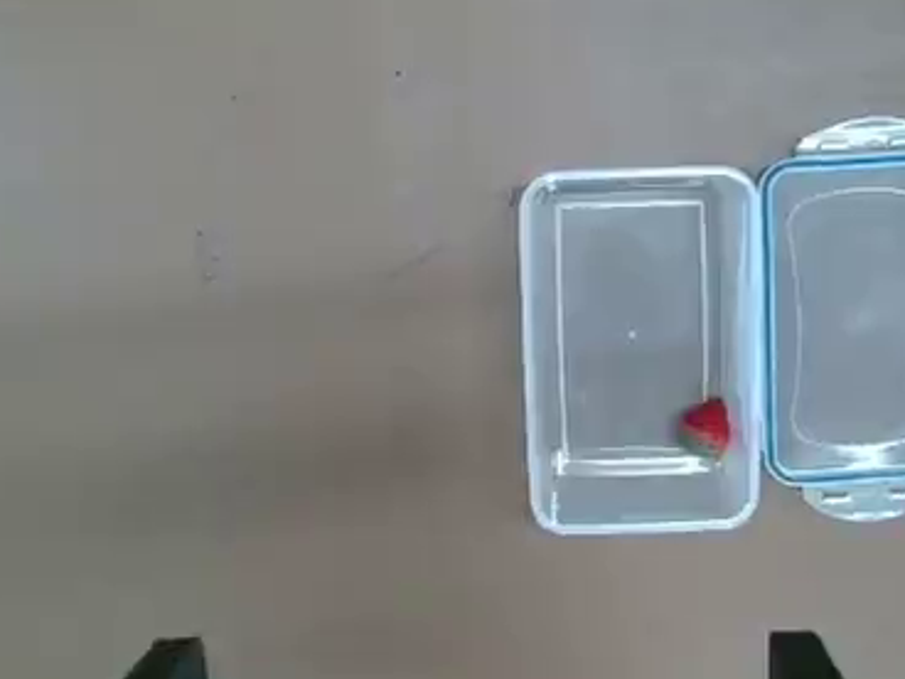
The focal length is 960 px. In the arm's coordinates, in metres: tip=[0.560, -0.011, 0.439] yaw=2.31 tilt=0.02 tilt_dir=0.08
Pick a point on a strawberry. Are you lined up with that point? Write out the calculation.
Strawberry: pixel (707, 426)
Where the gripper would land: (546, 302)
Error right in the picture ≈ 0.098 m
Error up in the picture ≈ -0.077 m
Picture right, in the arm's axes = (cos(yaw), sin(yaw)) = (cos(2.31), sin(2.31)) = (-0.674, 0.739)
Picture up, in the arm's axes = (-sin(yaw), cos(yaw)) = (-0.739, -0.674)
Move = error right × picture right + error up × picture up = 0.098 × (-0.674, 0.739) + (-0.077) × (-0.739, -0.674) = (-0.009, 0.124) m
Goal = tip + move = (0.560, -0.011) + (-0.009, 0.124) = (0.551, 0.113) m
Length of the move = √((-0.009)² + 0.124²) = 0.124 m
Lined up (within 0.02 m)? 0.124 ≥ 0.02, so no
